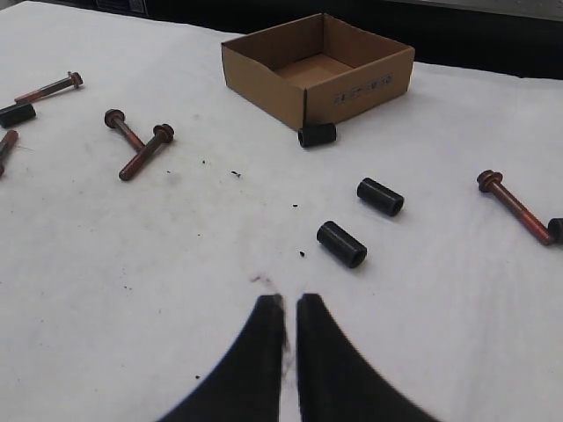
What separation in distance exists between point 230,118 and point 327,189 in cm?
13.7

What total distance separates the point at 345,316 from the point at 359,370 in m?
0.193

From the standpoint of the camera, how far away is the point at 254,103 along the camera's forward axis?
1.466ft

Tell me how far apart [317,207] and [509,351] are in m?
0.155

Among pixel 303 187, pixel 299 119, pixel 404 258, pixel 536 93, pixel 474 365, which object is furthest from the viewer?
pixel 536 93

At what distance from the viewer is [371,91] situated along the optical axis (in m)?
0.430

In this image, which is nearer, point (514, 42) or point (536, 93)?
point (536, 93)

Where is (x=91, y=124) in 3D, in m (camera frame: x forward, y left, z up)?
(0.412, 0.187, 0.064)

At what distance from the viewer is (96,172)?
0.359 m

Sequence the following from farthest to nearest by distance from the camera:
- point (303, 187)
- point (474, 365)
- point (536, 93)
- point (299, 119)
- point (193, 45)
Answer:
point (193, 45)
point (536, 93)
point (299, 119)
point (303, 187)
point (474, 365)

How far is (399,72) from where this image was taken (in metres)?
0.446

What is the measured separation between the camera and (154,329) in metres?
0.253

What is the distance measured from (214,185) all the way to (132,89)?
18.7 cm

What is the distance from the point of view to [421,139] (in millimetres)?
398

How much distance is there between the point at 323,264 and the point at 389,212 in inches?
2.72

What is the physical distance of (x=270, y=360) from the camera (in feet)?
0.250

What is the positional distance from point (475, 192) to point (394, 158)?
7.1 cm

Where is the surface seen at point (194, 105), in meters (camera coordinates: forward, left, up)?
(0.439, 0.094, 0.087)

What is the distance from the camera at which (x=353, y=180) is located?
354 mm

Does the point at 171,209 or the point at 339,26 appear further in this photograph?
the point at 339,26

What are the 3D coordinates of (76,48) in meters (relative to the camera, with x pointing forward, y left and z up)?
(0.534, 0.260, 0.176)

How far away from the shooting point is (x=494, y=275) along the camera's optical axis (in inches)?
11.19

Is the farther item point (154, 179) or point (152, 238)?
point (154, 179)
